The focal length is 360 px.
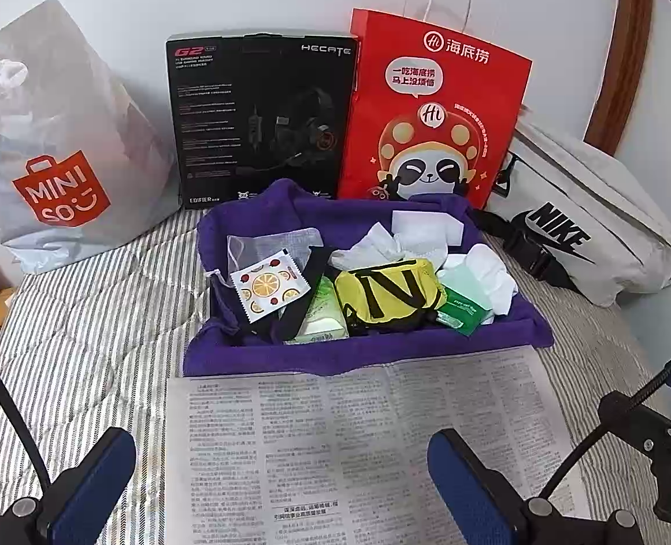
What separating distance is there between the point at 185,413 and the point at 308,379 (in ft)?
0.35

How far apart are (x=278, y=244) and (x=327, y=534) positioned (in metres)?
0.29

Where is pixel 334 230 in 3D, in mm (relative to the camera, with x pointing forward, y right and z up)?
(439, -1, 51)

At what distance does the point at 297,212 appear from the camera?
417 mm

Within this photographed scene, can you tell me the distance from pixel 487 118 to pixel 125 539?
23.14 inches

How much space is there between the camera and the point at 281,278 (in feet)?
1.09

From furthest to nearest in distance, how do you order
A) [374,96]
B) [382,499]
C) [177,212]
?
[177,212] → [374,96] → [382,499]

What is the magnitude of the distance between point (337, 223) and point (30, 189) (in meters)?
0.36

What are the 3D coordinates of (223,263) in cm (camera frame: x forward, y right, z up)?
(34.8, -11.2, 1.0)

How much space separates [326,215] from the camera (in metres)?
0.43

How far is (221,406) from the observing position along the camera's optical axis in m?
0.26

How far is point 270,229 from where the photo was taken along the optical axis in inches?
15.90

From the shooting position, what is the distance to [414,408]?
28.7 centimetres

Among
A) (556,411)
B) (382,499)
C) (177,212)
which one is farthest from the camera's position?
(177,212)

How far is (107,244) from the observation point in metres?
0.37

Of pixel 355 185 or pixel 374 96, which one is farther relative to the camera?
pixel 355 185

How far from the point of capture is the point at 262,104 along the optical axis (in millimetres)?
374

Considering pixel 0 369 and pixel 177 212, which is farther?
pixel 177 212

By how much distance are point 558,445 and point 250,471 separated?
29.6 cm

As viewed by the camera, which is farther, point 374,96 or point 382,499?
point 374,96

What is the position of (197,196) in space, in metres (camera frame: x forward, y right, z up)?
(0.437, -0.177, 0.104)

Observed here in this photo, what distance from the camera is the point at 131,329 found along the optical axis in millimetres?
304

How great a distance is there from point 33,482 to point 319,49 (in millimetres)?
508
